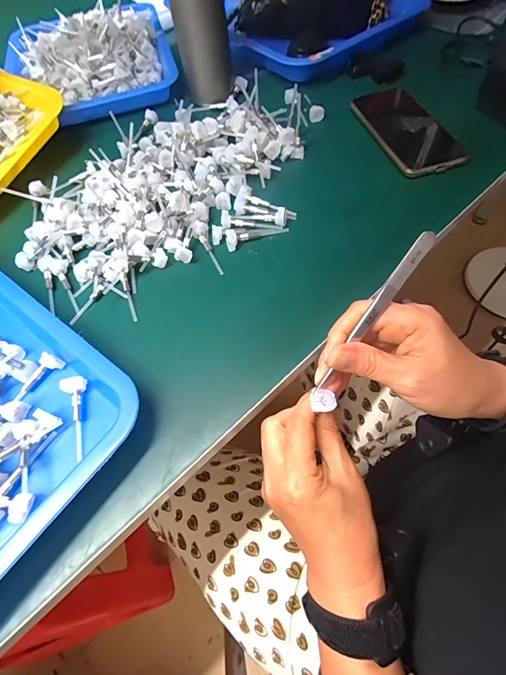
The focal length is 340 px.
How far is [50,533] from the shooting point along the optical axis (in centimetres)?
23.5

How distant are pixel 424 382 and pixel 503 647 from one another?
0.15m

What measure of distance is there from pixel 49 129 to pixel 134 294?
0.916 ft

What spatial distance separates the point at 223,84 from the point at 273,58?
7.8 centimetres

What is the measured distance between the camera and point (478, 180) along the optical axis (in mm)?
427

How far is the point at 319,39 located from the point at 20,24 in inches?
20.39

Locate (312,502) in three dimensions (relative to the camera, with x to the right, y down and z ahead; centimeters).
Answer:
(3.9, 10.6, 21.8)

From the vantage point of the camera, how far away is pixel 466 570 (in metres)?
0.23

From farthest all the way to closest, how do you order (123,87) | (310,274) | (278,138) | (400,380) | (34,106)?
(123,87) → (34,106) → (278,138) → (310,274) → (400,380)

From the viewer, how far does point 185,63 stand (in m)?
0.46

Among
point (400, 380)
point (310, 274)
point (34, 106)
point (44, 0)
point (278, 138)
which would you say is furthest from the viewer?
point (44, 0)

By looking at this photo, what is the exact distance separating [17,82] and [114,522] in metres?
0.54

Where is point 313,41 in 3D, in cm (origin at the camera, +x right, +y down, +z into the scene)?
(9.4, -46.0, 52.5)

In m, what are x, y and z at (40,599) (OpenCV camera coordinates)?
(-0.138, 0.169, 0.218)

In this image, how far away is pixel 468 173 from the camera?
42.6cm

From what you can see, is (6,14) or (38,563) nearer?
(38,563)

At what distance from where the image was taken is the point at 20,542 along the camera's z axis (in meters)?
0.23

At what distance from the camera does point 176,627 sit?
2.702 feet

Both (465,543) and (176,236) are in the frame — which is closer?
(465,543)

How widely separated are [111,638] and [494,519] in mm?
944

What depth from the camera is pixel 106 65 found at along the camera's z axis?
50.0 cm

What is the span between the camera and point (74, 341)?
275 millimetres
